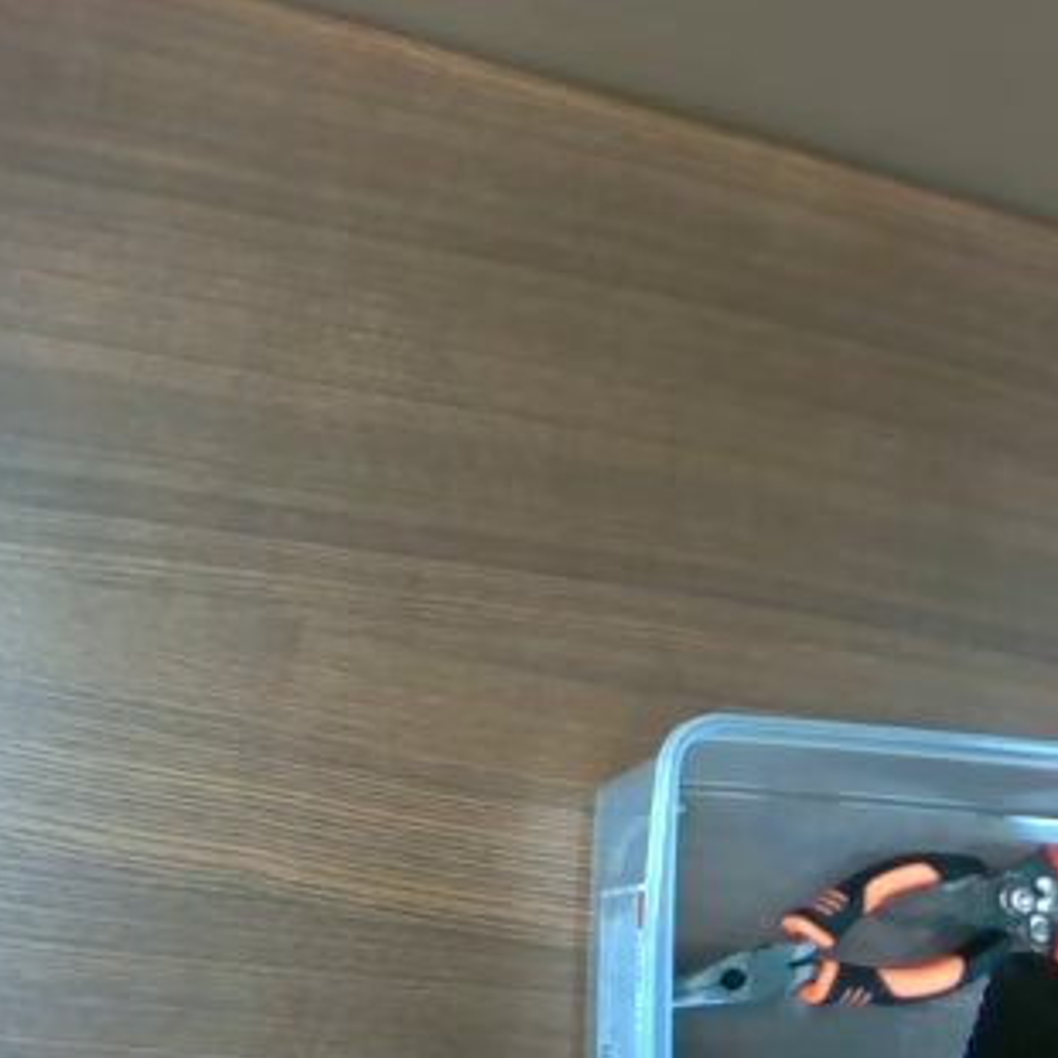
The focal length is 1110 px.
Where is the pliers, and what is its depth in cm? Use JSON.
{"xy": [1022, 902], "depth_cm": 43.5}
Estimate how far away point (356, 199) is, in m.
0.480
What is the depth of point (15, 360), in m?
0.432
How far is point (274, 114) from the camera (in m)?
0.483
